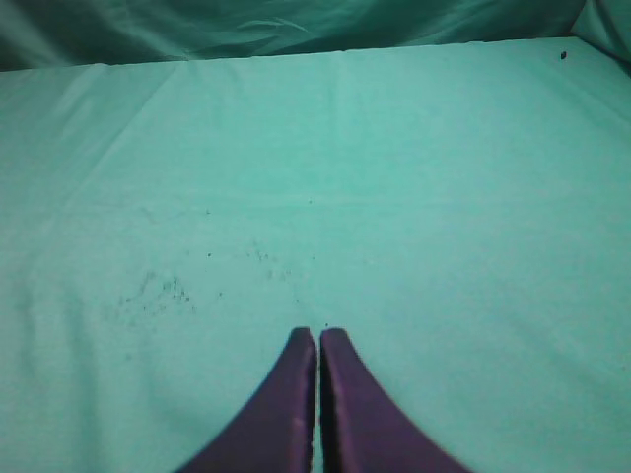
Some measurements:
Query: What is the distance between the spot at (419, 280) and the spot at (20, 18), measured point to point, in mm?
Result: 732
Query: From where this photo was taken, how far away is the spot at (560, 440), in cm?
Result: 22.6
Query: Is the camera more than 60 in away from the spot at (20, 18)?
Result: No
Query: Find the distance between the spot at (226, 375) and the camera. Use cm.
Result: 27.5
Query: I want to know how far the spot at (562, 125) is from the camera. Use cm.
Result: 43.8
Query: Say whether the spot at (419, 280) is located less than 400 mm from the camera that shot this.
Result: Yes
